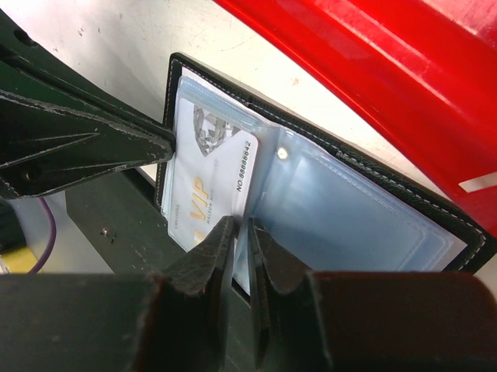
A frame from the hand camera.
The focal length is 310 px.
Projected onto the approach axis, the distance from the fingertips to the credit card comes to 2.5 centimetres.
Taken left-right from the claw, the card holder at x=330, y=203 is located 3.7 centimetres right.
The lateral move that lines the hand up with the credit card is 1.5 centimetres left.
